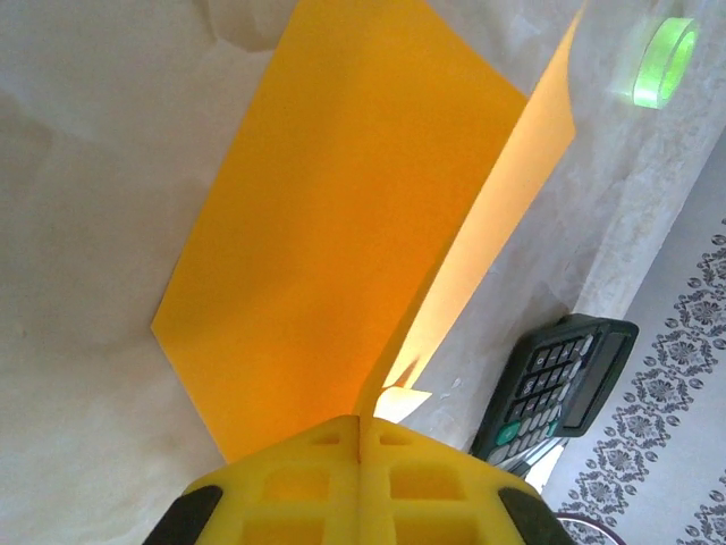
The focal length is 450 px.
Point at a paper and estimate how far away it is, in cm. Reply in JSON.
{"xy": [377, 127], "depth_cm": 12.0}
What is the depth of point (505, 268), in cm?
23.0
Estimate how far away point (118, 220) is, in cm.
8.7
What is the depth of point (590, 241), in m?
0.31
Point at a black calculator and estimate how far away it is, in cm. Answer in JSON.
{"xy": [563, 369], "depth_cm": 32.8}
